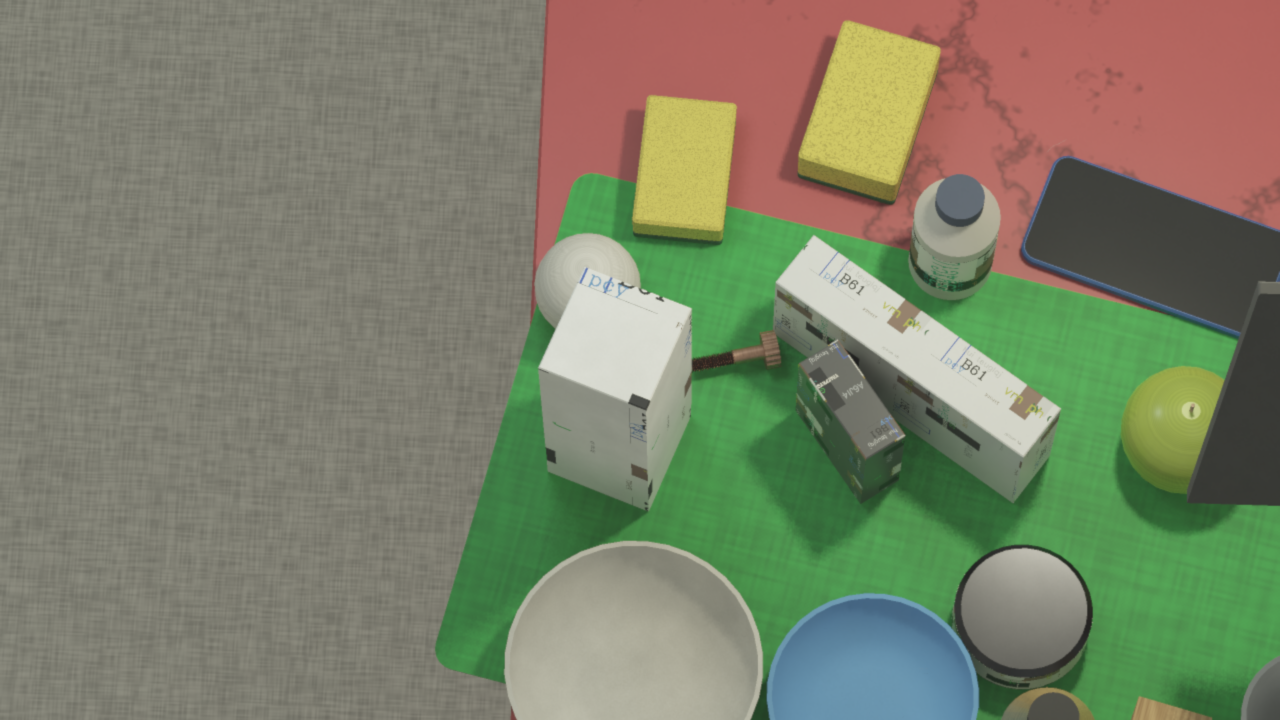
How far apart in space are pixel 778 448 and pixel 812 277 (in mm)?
123

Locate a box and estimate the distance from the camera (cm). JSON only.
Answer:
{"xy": [616, 388], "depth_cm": 256.9}

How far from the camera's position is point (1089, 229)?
279.8 cm

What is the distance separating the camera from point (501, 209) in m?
3.83

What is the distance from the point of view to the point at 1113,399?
2.77 m

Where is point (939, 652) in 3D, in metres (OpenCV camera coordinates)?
(0.184, 0.179, 2.695)

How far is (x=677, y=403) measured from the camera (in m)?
2.68

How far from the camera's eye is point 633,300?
2.59m

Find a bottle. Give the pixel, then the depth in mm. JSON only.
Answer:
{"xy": [954, 237], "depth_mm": 2712}

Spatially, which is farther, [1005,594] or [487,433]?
[487,433]

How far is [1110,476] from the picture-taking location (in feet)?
9.02

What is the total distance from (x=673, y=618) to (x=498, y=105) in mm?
1218

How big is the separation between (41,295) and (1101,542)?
4.429ft

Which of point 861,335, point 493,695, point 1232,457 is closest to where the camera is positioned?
point 1232,457

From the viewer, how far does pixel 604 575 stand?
2710 mm

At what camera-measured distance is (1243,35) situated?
2854mm

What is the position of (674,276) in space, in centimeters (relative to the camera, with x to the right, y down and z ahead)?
(2.2, -5.3, 279.9)

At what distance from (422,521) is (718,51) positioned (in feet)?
3.18

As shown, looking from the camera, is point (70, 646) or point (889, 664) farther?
point (70, 646)
